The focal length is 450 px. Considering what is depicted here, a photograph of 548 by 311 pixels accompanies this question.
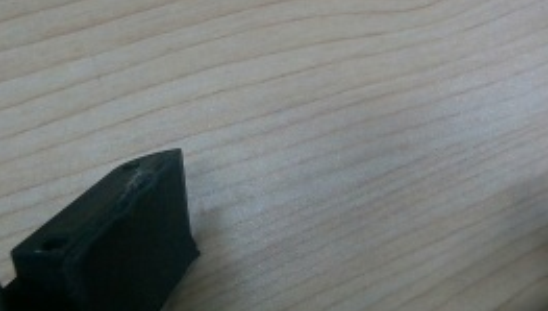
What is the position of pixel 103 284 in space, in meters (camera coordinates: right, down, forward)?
(-0.024, 0.018, 0.068)

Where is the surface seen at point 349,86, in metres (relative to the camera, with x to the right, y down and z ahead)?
(0.020, -0.018, 0.118)

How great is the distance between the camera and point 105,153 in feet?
0.387

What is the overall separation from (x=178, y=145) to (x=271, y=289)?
4.3 centimetres

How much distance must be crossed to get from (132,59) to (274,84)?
4.0 centimetres

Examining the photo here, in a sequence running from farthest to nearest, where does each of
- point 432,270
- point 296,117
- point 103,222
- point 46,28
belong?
point 46,28 → point 296,117 → point 432,270 → point 103,222

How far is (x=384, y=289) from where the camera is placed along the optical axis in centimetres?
9.4

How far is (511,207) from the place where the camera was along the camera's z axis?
98mm

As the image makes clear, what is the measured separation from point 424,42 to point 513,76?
0.026 m

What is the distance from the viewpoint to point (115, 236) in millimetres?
70

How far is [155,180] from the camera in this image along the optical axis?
3.20 inches

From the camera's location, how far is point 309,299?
3.75 inches

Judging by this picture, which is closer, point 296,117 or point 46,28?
point 296,117

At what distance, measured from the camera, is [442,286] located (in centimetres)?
9.2

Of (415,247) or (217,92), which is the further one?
(217,92)

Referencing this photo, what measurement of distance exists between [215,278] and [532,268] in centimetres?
6.9

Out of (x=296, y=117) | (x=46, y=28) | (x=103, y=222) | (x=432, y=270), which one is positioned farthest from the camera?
(x=46, y=28)

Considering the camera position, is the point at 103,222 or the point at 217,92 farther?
the point at 217,92

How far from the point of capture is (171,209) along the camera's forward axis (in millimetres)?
85

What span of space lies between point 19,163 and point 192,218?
0.152 ft

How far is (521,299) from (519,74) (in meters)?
0.060

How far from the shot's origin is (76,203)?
77 millimetres

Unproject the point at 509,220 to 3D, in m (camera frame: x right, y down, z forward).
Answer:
(0.054, 0.015, 0.096)
